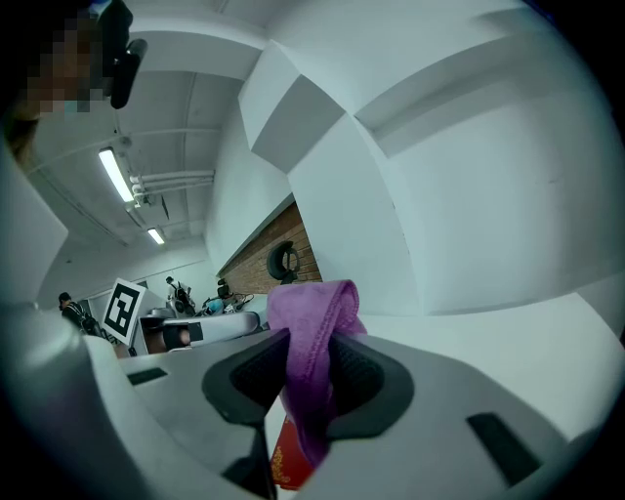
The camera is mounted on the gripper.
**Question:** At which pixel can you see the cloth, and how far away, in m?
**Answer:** (314, 302), 0.106 meters

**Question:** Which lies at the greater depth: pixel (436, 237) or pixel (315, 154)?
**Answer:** Pixel (315, 154) is further.

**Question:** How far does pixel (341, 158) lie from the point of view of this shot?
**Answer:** I'd say 0.452 meters.

